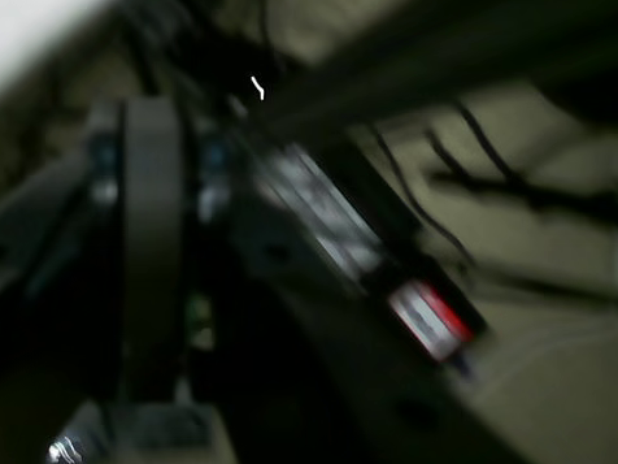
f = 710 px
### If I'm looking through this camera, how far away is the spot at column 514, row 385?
The spot at column 514, row 385 sits about 102.6 cm away.

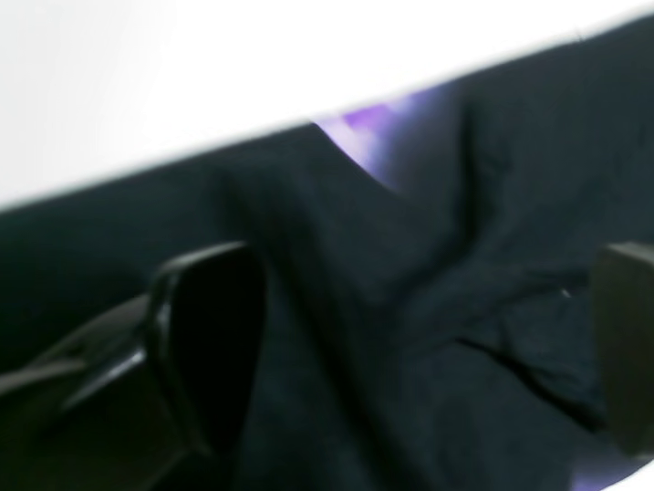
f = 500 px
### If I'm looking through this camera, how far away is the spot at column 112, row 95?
The spot at column 112, row 95 sits about 20.6 cm away.

